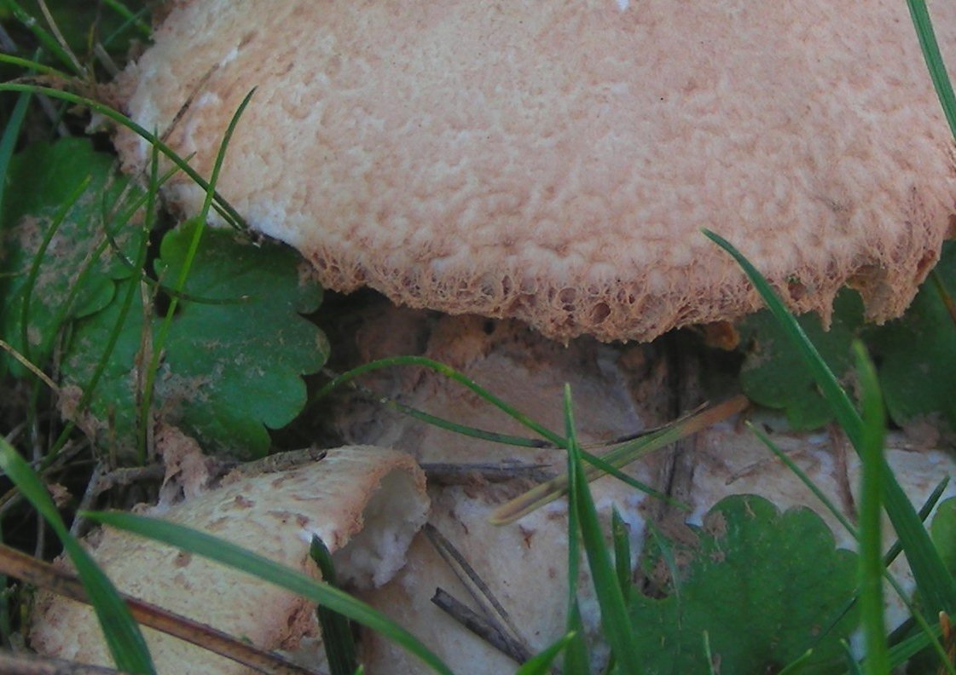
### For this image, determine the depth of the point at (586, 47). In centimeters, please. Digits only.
21.1

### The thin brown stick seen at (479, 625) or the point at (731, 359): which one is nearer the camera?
thin brown stick seen at (479, 625)

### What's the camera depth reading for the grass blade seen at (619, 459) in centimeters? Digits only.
22.9

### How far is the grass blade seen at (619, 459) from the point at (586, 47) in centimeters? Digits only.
6.3

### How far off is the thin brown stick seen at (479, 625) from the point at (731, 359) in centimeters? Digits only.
6.7

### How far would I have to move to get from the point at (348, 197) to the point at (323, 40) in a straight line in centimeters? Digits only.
2.8

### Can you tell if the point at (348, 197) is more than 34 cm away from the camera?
no

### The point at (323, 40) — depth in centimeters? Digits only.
22.4

